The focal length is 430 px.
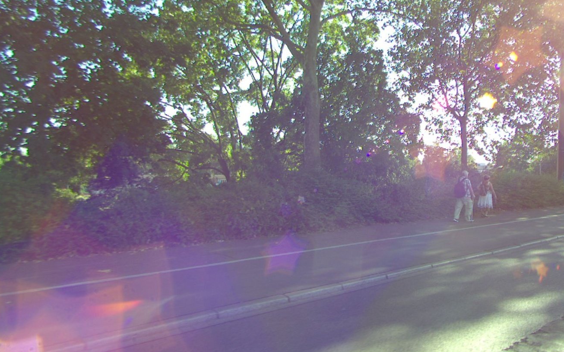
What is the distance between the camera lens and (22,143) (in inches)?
361

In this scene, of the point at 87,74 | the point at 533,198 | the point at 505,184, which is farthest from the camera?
the point at 533,198

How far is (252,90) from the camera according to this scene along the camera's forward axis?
26675 millimetres

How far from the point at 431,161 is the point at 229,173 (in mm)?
9315

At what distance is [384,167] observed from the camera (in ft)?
48.0

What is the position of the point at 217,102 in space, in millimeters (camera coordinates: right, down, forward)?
(-3204, -3594, 22281)

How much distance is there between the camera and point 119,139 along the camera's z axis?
37.0ft

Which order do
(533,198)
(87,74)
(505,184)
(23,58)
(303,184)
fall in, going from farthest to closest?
(533,198) > (505,184) > (303,184) > (87,74) > (23,58)

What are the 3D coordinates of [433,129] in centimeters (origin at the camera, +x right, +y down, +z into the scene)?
(665, -197, 1819)

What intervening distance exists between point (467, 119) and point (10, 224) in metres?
17.6

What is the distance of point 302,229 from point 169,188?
3.27 m

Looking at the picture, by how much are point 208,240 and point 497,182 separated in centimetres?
1260

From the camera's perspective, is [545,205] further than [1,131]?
Yes

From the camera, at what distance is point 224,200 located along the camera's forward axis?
391 inches

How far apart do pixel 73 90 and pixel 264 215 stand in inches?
199

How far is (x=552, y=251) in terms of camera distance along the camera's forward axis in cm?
832

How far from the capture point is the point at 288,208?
34.8 feet

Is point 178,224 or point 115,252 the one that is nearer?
point 115,252

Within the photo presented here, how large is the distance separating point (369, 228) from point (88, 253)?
639 centimetres

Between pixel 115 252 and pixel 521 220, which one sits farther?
pixel 521 220

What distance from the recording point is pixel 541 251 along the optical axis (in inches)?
327

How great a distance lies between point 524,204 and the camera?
60.4 feet

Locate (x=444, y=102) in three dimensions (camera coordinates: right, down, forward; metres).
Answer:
(7.26, -3.18, 18.51)
